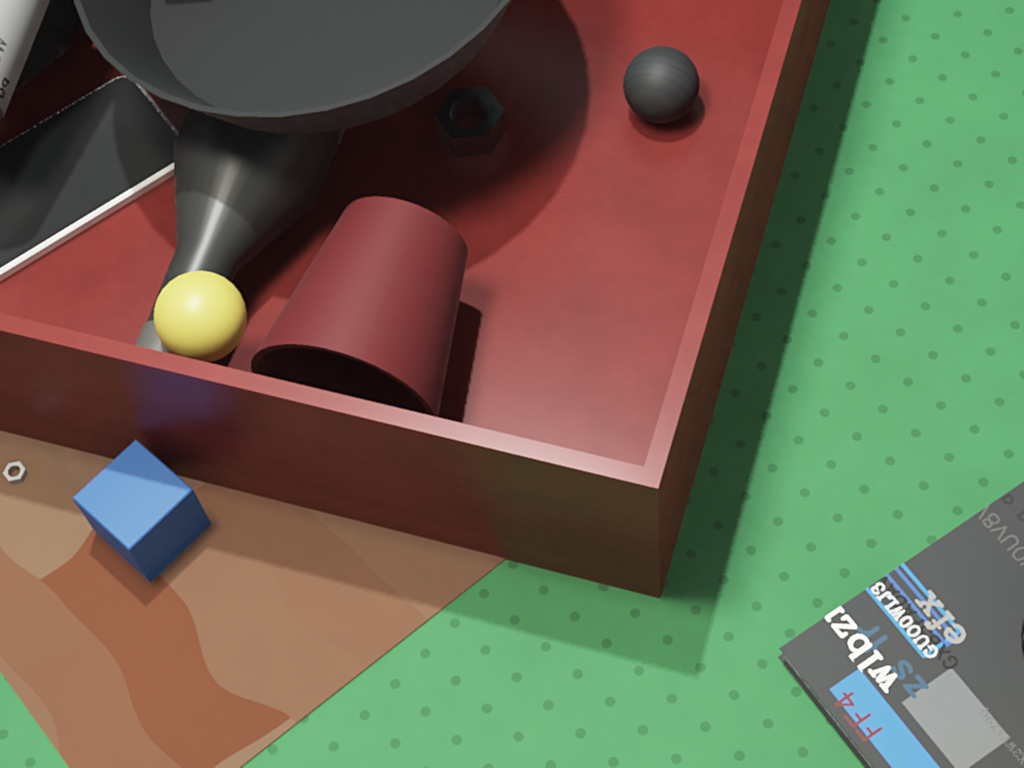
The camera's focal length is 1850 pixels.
range the cube @ (x=142, y=510) to the ball @ (x=661, y=84) ... 34 cm
the spot at pixel (x=395, y=402) camera range ... 90 cm
the cube @ (x=142, y=510) depth ... 85 cm
the spot at pixel (x=494, y=11) distance from viewpoint ... 86 cm
